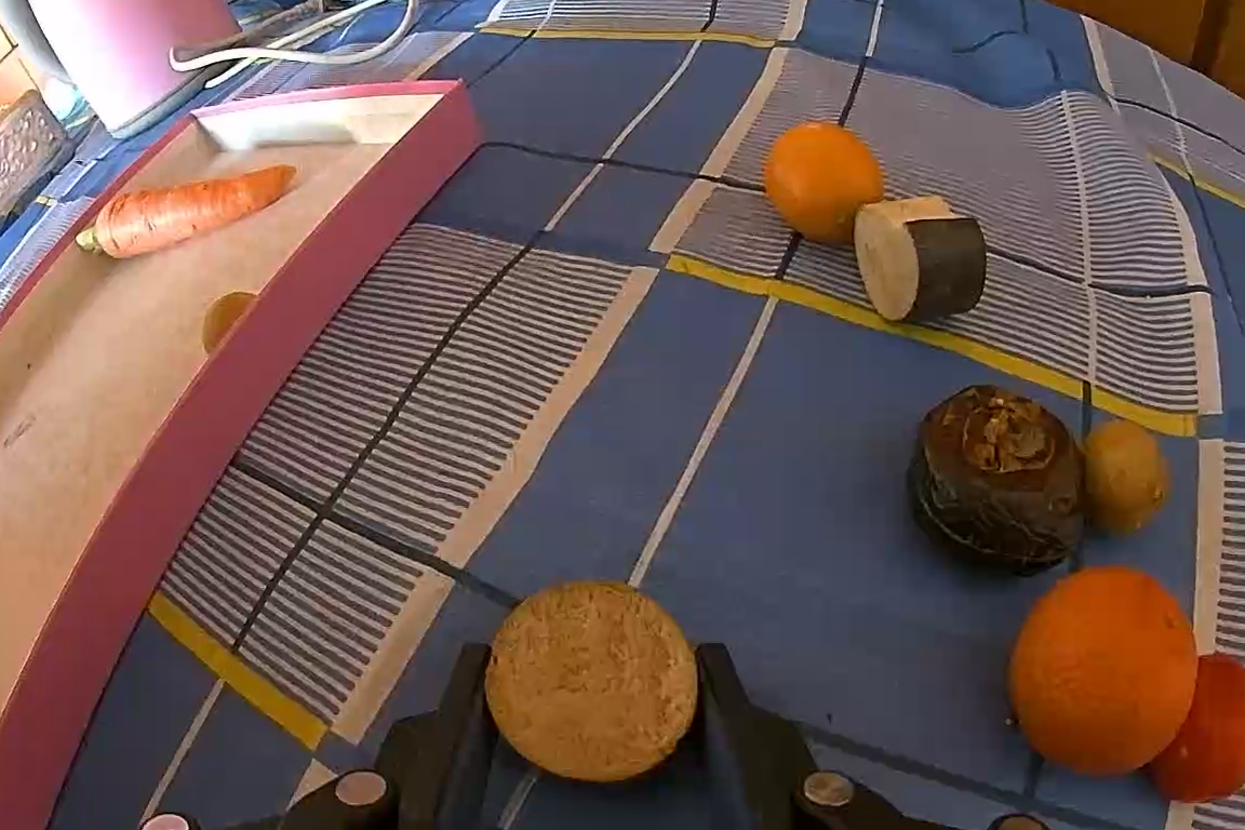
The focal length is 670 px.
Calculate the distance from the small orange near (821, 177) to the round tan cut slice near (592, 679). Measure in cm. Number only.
14.5

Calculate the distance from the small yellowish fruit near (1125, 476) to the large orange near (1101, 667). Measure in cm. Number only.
4.9

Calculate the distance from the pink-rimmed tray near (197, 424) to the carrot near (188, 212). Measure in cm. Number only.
14.0

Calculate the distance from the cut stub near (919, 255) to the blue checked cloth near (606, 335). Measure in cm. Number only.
8.3

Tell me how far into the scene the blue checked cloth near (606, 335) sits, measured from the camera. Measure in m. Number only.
0.173

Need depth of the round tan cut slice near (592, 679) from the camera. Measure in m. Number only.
0.104

